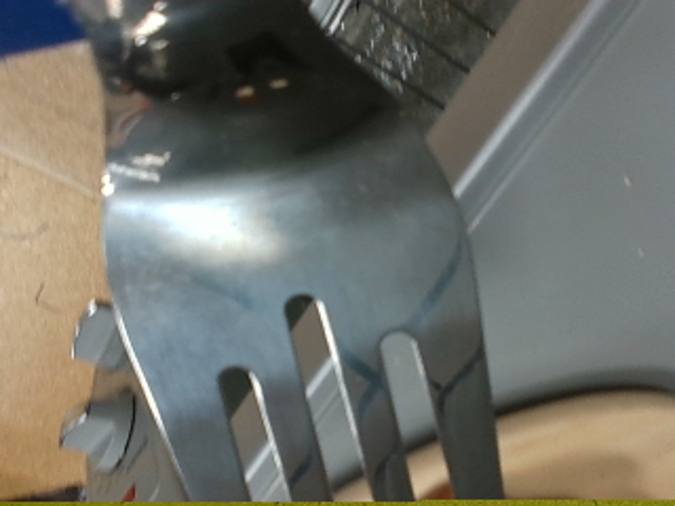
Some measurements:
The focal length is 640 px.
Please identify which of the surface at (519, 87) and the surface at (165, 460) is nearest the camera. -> the surface at (519, 87)
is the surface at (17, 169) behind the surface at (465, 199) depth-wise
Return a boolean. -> true
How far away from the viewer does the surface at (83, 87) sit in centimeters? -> 38.9 centimeters
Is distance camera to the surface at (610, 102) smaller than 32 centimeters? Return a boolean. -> true
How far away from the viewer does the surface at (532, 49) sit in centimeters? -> 16.9 centimeters
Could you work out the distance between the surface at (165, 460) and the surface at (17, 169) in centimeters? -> 24.3 centimeters
